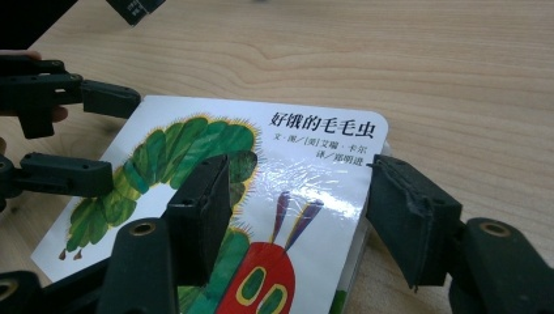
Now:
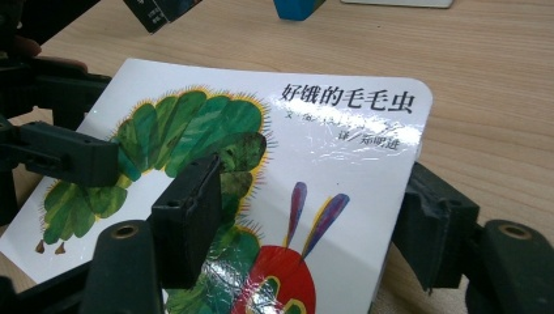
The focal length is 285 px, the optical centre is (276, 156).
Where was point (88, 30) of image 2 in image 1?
[71, 30]
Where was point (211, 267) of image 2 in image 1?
hidden
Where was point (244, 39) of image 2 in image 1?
[220, 21]
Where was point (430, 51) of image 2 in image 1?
[384, 13]
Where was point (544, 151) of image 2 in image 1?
[475, 87]
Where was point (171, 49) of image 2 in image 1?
[153, 38]
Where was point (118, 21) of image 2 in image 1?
[99, 18]
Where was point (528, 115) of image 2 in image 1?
[464, 59]
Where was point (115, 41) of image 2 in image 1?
[99, 37]
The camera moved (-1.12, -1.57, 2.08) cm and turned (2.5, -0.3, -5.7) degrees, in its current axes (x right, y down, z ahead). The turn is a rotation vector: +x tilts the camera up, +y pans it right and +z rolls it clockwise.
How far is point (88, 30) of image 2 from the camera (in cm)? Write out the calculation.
Match in image 1: (71, 30)
Lens distortion: small
With the camera's turn undone = (71, 30) rotated by (-2.5, 0.3, 5.7) degrees = (90, 26)
Shift in y = 26 - 30 = -4 px, too small to triangulate
Depth ≈ 39.7 cm
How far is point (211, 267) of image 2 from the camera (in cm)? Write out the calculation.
Match in image 1: hidden, so can't triangulate
Depth ≈ 8.6 cm
